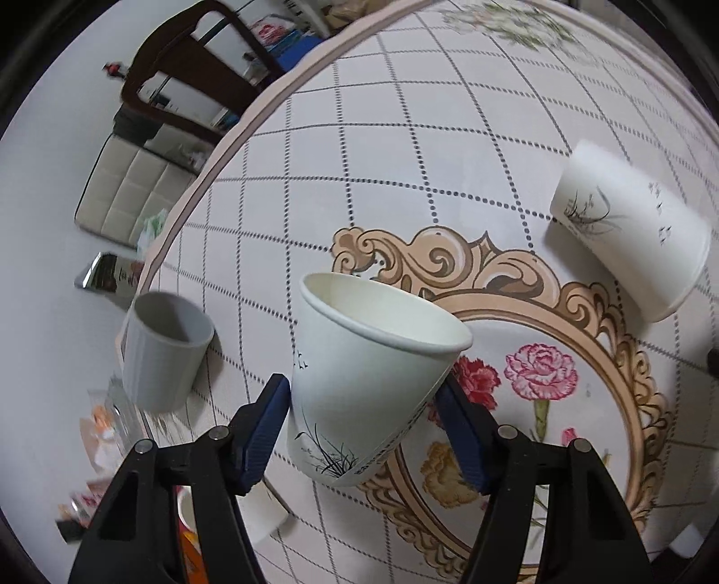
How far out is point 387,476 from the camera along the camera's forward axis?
0.17m

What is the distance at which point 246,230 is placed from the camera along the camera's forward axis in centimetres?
24.1

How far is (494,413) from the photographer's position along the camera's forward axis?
14.8cm

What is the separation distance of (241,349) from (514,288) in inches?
8.71

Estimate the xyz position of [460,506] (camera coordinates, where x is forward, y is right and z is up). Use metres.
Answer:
(0.146, 0.070, -0.141)

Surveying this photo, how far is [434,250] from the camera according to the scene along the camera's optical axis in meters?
0.17

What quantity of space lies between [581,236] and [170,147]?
210.4 centimetres

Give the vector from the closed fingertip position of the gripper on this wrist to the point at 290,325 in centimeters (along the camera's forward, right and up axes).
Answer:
(8.0, -5.5, 1.8)

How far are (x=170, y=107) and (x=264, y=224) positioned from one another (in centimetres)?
174.6

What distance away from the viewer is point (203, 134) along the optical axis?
2.170 feet

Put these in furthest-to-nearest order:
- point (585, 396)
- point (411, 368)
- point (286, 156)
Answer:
point (286, 156) > point (585, 396) > point (411, 368)

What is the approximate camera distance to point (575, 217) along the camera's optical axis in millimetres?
109

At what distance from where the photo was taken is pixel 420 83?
0.611ft

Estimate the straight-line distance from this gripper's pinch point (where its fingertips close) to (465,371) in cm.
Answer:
7.0

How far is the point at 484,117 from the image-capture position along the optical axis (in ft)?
0.54

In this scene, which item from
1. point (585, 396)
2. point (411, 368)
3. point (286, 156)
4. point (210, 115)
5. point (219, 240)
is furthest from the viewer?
point (210, 115)

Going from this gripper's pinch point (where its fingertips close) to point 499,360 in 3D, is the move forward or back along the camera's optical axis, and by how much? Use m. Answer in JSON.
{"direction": "forward", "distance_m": 0.020}

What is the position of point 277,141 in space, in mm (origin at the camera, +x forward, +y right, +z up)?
(241, -87, 169)

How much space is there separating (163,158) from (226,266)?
90.7 cm

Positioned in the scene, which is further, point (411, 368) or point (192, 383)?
point (192, 383)

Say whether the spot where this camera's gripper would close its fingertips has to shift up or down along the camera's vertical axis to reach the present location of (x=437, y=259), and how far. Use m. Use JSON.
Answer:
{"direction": "up", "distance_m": 0.064}

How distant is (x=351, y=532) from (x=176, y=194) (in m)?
1.16

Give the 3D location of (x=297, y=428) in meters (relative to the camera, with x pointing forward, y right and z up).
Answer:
(0.112, -0.028, -0.055)

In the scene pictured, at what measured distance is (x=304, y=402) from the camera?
0.344ft

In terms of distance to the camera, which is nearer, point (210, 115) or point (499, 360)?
point (499, 360)

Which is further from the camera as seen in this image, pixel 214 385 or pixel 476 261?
pixel 214 385

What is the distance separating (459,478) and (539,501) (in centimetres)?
6.6
